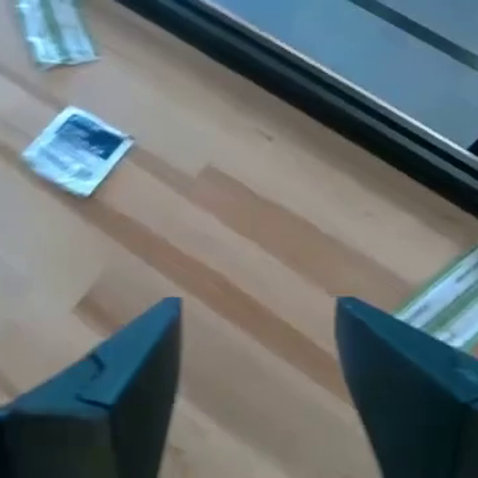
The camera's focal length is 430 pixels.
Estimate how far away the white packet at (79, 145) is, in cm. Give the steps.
Real size ≈ 4.9 cm
Edge pixels: (50, 181), (101, 120)
Size in pixels = sqrt((101 - 50)^2 + (181 - 120)^2) = 80 px
Distance = focal length * real size / size in pixels = 430 * 4.9 / 80 = 26.3 cm
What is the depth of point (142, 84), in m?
0.278
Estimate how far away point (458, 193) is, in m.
0.267
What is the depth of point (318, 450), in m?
0.210
